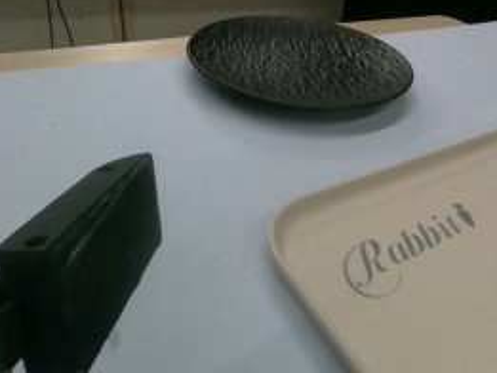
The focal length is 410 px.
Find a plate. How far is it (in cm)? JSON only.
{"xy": [298, 63], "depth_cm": 40.2}
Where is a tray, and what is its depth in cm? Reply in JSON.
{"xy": [444, 307], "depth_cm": 19.1}
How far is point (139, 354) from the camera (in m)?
0.157
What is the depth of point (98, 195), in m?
0.071
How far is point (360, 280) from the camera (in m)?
0.197
